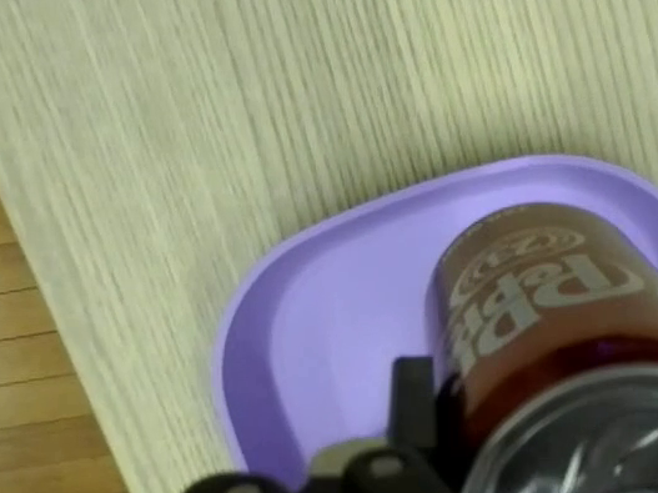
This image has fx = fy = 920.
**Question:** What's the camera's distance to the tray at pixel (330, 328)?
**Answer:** Approx. 352 millimeters.

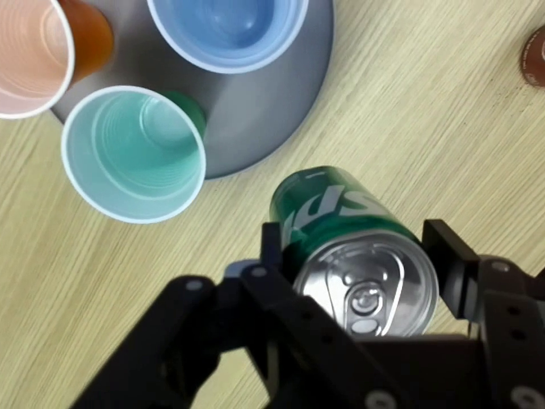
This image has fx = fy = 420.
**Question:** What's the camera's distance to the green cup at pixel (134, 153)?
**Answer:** Approx. 331 millimeters.

